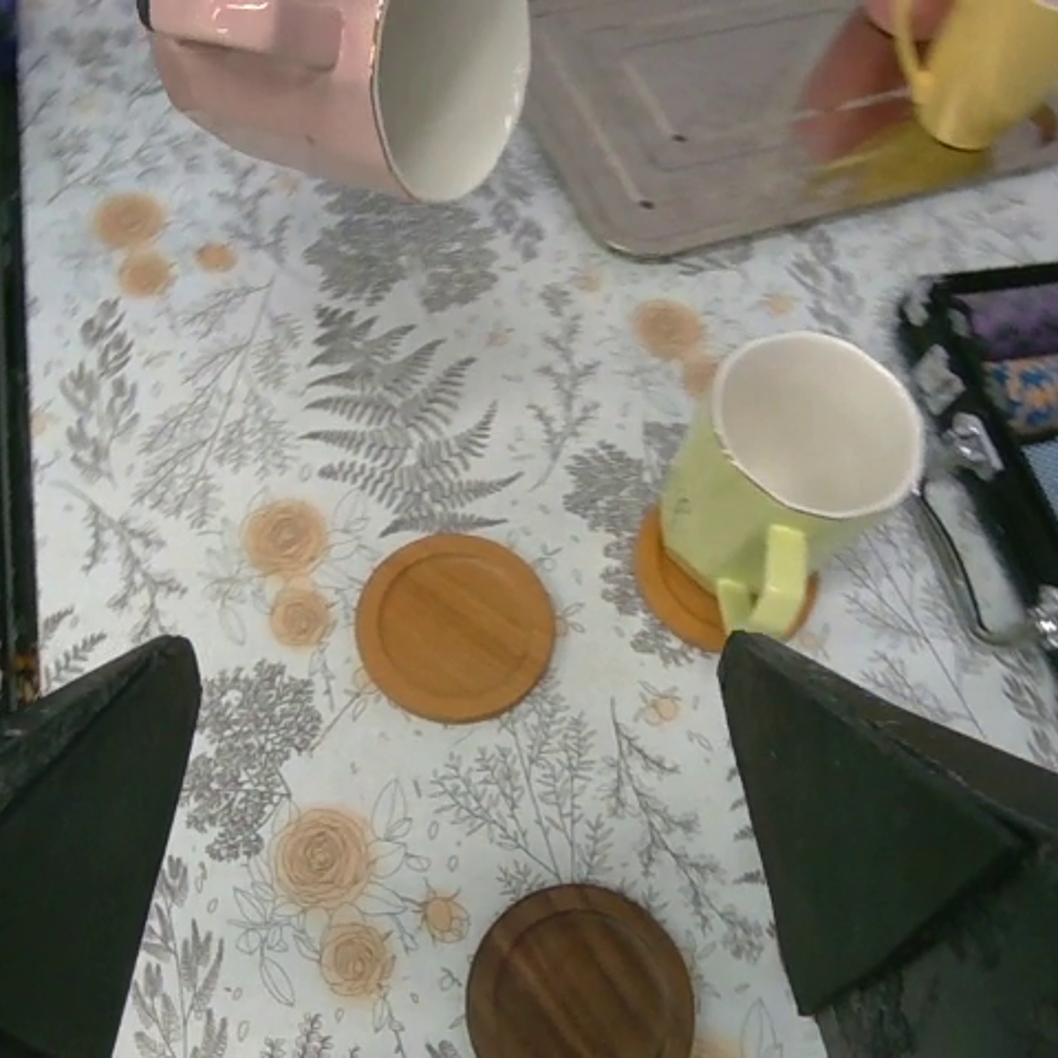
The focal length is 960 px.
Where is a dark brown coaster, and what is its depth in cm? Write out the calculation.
Position in the image: (580, 986)
Edge pixels: (470, 970), (686, 970)
Span in the image = 686 - 470 = 216 px
Actual span: about 8.7 cm
Distance = focal length * actual span / span in the image = 960 * 8.7 / 216 = 38.7 cm
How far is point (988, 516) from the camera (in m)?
0.472
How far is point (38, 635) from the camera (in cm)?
42.6
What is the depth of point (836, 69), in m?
0.629
